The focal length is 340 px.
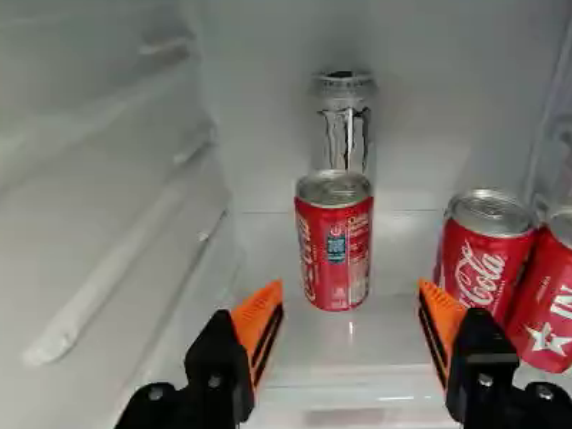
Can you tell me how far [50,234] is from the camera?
0.192 m

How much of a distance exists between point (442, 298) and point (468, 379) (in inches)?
2.06

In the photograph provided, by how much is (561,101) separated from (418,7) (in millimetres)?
177

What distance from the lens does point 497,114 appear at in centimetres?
34.1

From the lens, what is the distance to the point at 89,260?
0.216 metres

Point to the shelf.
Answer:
(370, 355)

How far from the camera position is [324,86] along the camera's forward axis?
0.989 feet

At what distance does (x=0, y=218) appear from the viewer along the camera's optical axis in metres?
0.166

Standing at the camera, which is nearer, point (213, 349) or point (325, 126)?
point (213, 349)

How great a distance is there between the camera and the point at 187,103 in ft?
1.130

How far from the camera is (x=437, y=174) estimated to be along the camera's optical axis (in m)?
0.383

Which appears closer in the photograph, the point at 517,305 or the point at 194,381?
the point at 194,381

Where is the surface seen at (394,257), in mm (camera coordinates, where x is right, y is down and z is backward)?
(136, 54, -410)

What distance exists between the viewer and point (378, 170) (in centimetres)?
38.9

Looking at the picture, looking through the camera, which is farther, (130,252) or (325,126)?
(325,126)

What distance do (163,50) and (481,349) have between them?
31.2cm

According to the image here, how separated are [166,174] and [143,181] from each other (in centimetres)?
3.4

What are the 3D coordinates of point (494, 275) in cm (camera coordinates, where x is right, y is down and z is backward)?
(12.5, 3.7, -18.5)
